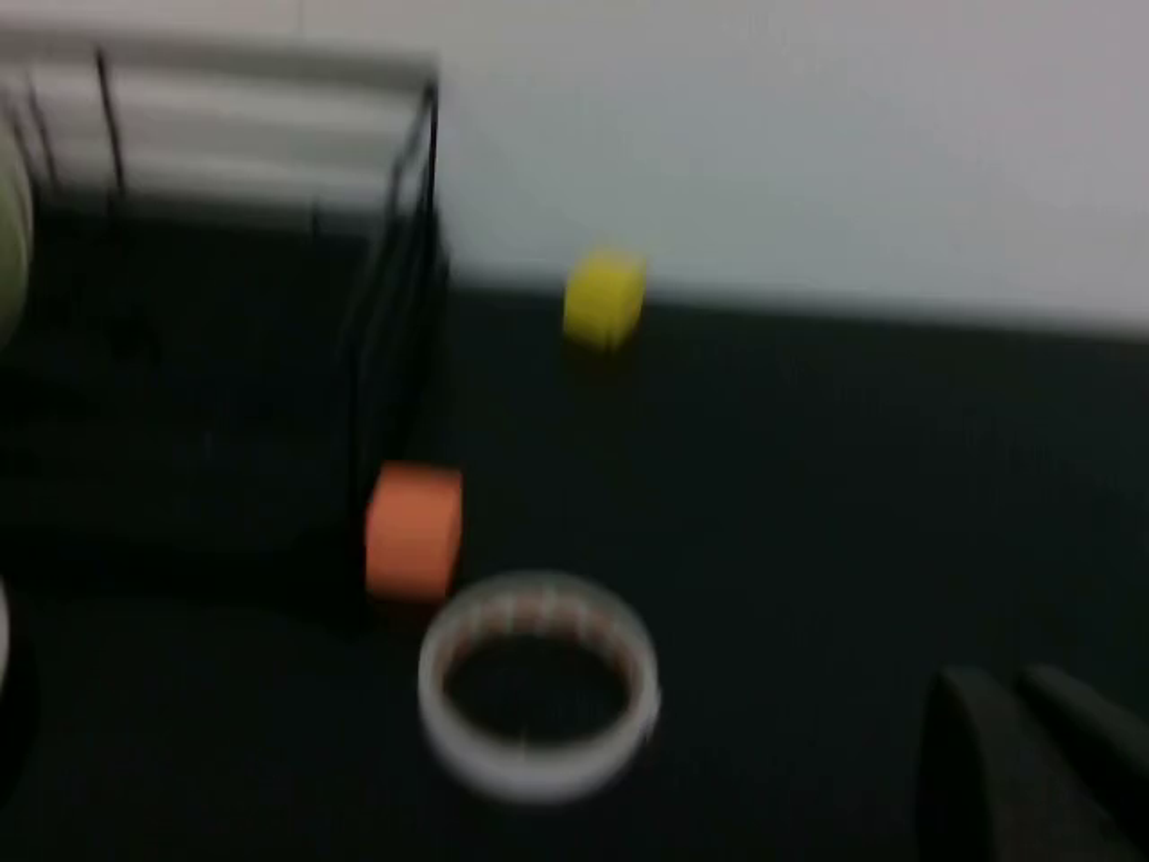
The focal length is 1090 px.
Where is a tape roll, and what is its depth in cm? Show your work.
Position in the image: (521, 602)
Edges: (419, 686), (657, 686)
Apparent span = 657 - 419 = 238 px
True span ≈ 9.6 cm
Depth = focal length * true span / apparent span = 1090 * 9.6 / 238 = 44.0 cm
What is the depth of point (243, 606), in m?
0.473
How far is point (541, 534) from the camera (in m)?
0.525
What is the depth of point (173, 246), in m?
0.662
